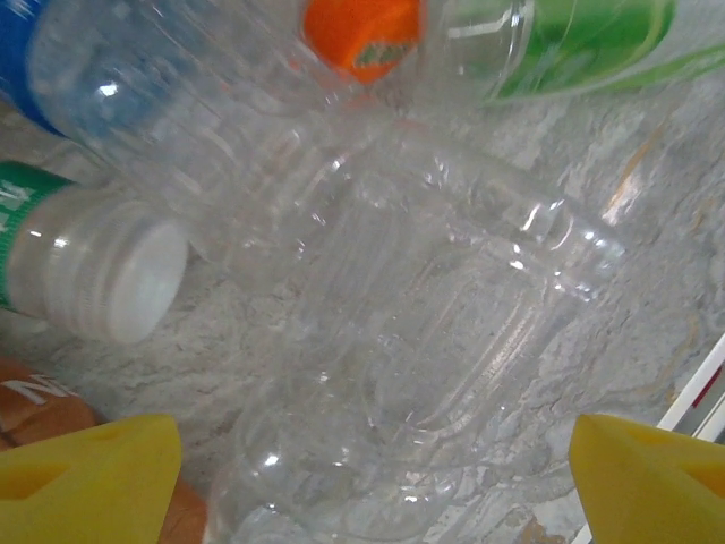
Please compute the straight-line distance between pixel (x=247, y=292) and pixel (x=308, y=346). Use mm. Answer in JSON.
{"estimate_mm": 29}
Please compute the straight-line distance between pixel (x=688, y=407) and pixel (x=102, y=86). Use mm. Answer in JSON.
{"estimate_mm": 215}
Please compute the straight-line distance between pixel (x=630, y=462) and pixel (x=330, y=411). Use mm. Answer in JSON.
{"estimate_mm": 106}
